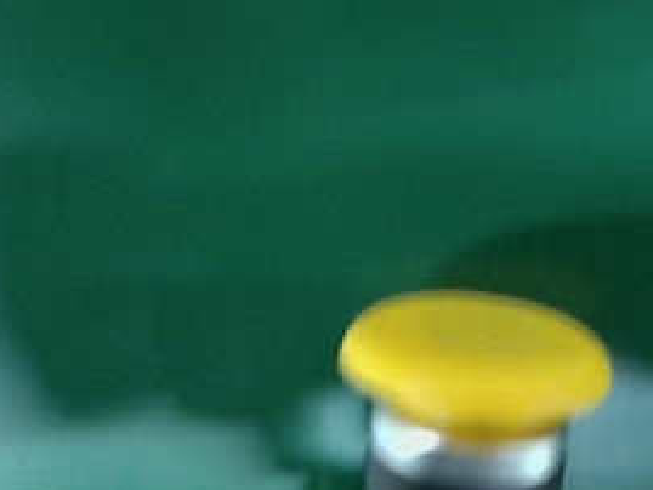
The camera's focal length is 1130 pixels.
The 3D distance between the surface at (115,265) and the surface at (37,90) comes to 32 millimetres.
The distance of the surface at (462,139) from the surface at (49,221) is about 72 millimetres.
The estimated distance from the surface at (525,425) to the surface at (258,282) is 53 millimetres.
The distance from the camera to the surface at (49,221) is 202 millimetres.
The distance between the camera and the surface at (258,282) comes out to 199 millimetres.
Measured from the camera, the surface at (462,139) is 187 millimetres away.
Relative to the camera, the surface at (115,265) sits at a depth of 202 millimetres.
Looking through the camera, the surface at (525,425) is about 175 millimetres away.
